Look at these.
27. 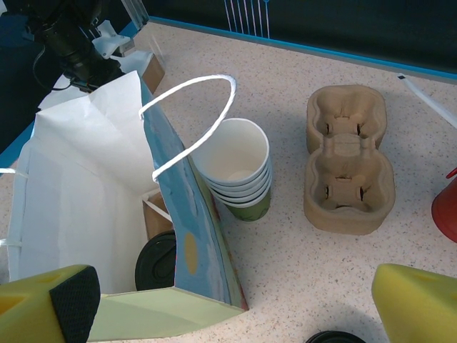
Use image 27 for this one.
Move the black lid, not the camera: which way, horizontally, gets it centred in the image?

Right

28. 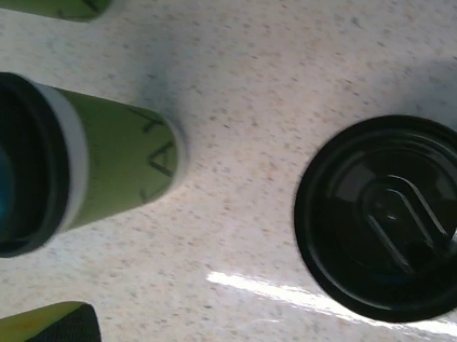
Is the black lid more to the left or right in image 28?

Left

